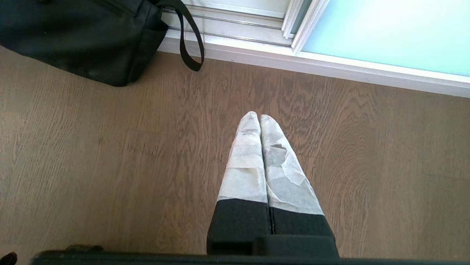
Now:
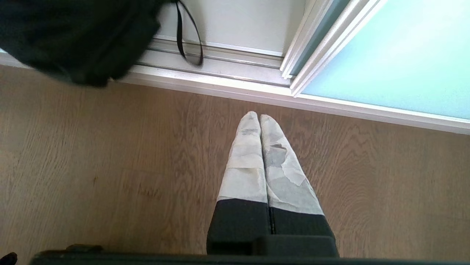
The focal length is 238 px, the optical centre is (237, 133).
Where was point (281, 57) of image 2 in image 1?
[282, 19]
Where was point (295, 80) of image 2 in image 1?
[295, 38]
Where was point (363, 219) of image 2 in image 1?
[363, 179]
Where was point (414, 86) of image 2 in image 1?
[412, 32]
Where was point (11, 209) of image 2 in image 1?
[19, 168]
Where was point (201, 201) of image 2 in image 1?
[204, 161]
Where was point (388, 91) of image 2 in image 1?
[386, 41]
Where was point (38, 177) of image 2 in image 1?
[44, 138]
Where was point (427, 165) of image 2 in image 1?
[426, 126]
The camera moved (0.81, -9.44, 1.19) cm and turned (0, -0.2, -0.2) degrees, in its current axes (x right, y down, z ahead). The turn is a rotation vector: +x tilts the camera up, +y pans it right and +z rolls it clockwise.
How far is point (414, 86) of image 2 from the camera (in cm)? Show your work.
Match in image 1: (412, 32)
Lens distortion: small
Without the rotation = (412, 32) rotated by (0, 0.2, 0.2) degrees = (414, 32)
Shift in y = 32 - 86 = -54 px
Pixels from centre = 32 - 133 = -101 px
Depth = (focal length * move down - pixels from centre * move ahead) / shift = (238 * (-9.44) - (-101) * 1.19) / (-54) = (-2246.72 - (-120.19)) / (-54) = -2126.53 / (-54) = 39.4 cm
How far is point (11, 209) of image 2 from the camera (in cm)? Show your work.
Match in image 1: (19, 168)
Lens distortion: small
Without the rotation = (19, 168) rotated by (0, 0.2, 0.2) degrees = (20, 167)
Shift in y = 167 - 209 = -42 px
Pixels from centre = 167 - 133 = 34 px
Depth = (focal length * move down - pixels from centre * move ahead) / shift = (238 * (-9.44) - 34 * 1.19) / (-42) = (-2246.72 - 40.46) / (-42) = -2287.18 / (-42) = 54.5 cm
